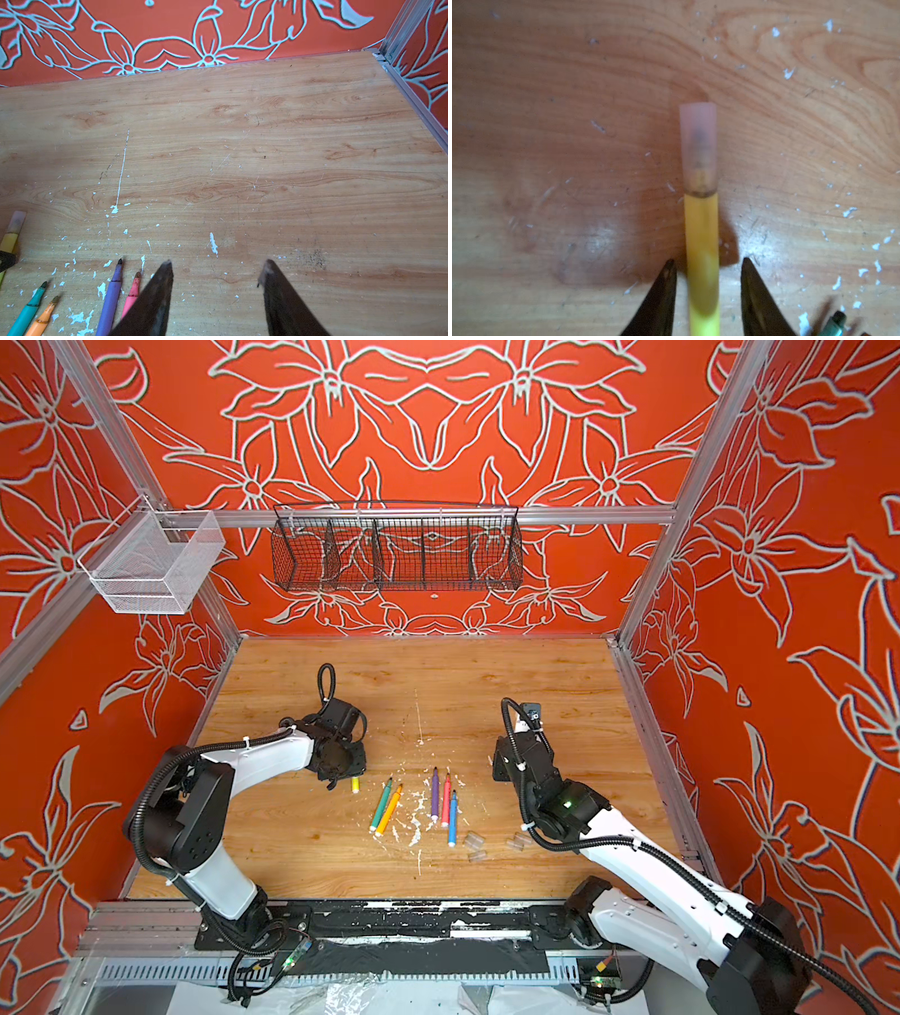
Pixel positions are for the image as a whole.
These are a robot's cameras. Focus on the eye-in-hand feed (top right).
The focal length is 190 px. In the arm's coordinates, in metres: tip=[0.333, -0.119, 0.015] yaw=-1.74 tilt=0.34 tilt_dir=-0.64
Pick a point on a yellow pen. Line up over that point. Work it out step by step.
Yellow pen: at (701, 247)
Where the gripper would land: (703, 270)
Offset right in the image ≈ -0.002 m
Offset up in the image ≈ 0.016 m
Image right, in the arm's axes = (cos(yaw), sin(yaw)) = (cos(-1.74), sin(-1.74)) = (-0.168, -0.986)
Image up, in the arm's axes = (-sin(yaw), cos(yaw)) = (0.986, -0.168)
Move = offset right × image right + offset up × image up = -0.002 × (-0.168, -0.986) + 0.016 × (0.986, -0.168) = (0.016, -0.001) m
New position = tip + move = (0.333, -0.119) + (0.016, -0.001) = (0.349, -0.120) m
Length of the move = √(0.016² + (-0.001)²) = 0.016 m
Lined up before the move (within 0.02 m)? 0.016 < 0.02, so yes
